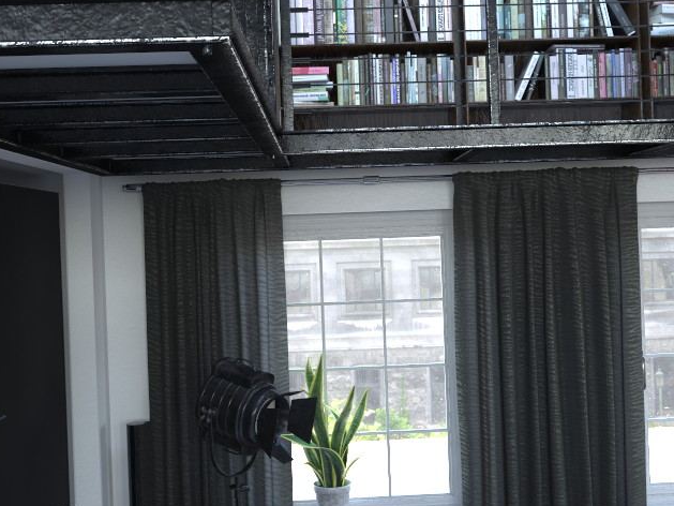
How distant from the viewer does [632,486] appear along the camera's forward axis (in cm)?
473

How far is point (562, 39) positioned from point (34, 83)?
2960mm

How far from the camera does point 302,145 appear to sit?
12.7 feet

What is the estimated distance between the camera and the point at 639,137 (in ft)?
12.8

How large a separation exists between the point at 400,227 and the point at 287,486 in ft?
4.67

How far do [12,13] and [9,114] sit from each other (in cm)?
121

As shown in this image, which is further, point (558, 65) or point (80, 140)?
point (558, 65)

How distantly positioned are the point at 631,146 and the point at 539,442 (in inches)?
61.3

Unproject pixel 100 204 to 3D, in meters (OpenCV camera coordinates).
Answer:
(-1.17, -0.24, 4.75)

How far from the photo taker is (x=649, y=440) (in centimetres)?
501

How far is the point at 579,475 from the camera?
4742mm

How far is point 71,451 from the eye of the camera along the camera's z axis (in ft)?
14.7

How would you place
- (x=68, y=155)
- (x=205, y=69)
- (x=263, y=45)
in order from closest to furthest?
(x=205, y=69)
(x=263, y=45)
(x=68, y=155)

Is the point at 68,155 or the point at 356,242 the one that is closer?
the point at 68,155

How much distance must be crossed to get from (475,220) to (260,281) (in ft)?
3.65

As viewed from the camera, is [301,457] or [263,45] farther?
[301,457]

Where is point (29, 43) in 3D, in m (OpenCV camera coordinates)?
(-0.52, -0.36, 1.63)

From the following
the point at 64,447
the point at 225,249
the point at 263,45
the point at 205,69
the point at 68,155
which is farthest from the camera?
the point at 225,249

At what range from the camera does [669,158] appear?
4.83 metres

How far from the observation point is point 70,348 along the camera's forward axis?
456cm

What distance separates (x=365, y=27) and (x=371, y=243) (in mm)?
1121

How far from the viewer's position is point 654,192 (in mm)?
4839

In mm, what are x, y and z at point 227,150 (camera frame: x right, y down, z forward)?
(-445, -418, 3878)
